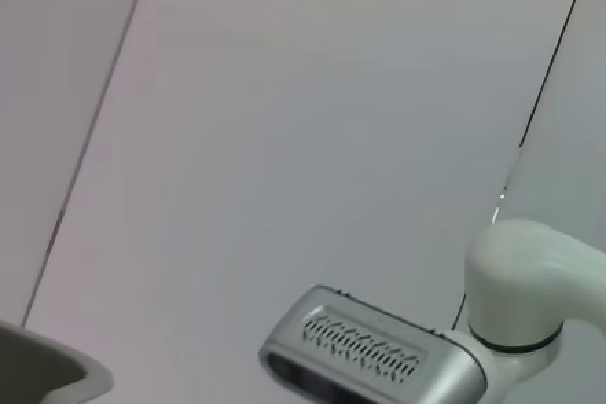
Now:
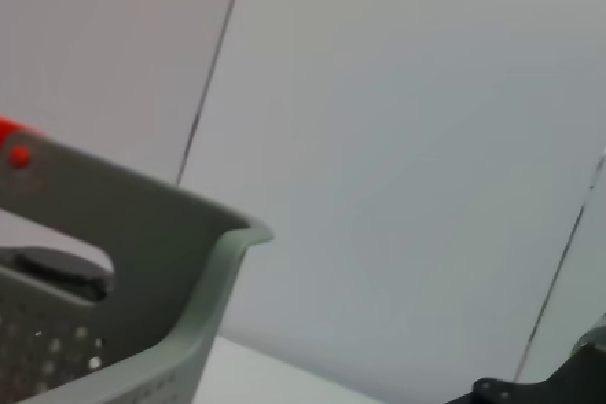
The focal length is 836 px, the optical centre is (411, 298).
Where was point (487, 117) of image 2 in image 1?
[366, 216]
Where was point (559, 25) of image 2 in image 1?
[435, 128]
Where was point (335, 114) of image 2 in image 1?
[210, 211]
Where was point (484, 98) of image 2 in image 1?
[362, 197]
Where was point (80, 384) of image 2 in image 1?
out of view
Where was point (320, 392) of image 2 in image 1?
out of view
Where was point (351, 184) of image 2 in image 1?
[226, 283]
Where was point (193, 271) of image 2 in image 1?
out of view
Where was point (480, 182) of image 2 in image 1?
[360, 280]
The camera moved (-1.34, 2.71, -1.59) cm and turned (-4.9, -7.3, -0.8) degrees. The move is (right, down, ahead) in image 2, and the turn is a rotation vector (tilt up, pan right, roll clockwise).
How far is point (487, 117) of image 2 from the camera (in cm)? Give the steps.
Match in image 1: (366, 216)
Lens distortion: small
Without the rotation = (366, 216) rotated by (4.9, 7.3, 0.8) degrees = (475, 143)
Parallax in y = 143 - 117 = 26 px
Pixels from centre = 143 - 298 = -155 px
Depth = (focal length * move down - pixels from centre * move ahead) / parallax = (836 * 2.71 - (-155) * (-1.59)) / 26 = (2265.56 - 246.45) / 26 = 2019.11 / 26 = 77.7 cm
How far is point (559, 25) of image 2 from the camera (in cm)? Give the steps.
Match in image 1: (435, 128)
Lens distortion: small
Without the rotation = (435, 128) rotated by (4.9, 7.3, 0.8) degrees = (547, 50)
Parallax in y = 50 - 25 = 25 px
Pixels from centre = 50 - 298 = -248 px
Depth = (focal length * move down - pixels from centre * move ahead) / parallax = (836 * 2.71 - (-248) * (-1.59)) / 25 = (2265.56 - 394.32) / 25 = 1871.24 / 25 = 74.8 cm
